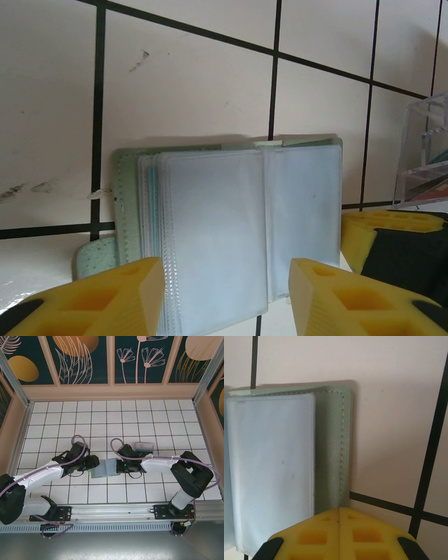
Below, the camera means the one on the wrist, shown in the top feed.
Measured from the camera, point (429, 162) is 0.233 m away.
The photo places point (58, 131) at a depth of 0.116 m.
Looking at point (223, 82) and point (348, 51), the camera sits closer to point (223, 82).
